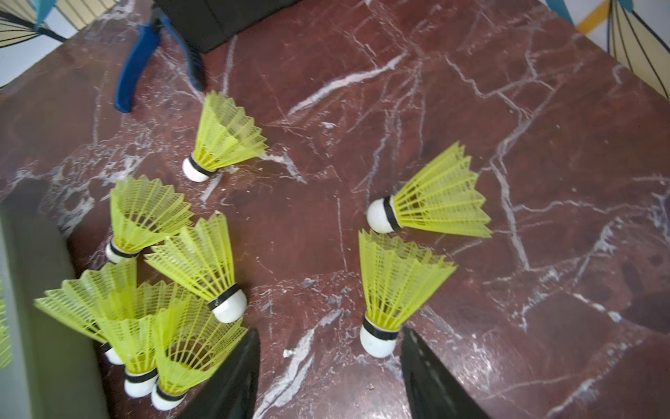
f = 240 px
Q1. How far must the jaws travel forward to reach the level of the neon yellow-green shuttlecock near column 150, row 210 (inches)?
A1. 5.0 inches

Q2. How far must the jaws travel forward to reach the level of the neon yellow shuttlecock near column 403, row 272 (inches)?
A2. 1.8 inches

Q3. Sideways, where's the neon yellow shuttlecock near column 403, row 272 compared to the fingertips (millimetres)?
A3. right: 43 millimetres

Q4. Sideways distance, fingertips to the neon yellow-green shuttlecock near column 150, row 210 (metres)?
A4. left: 0.165 metres

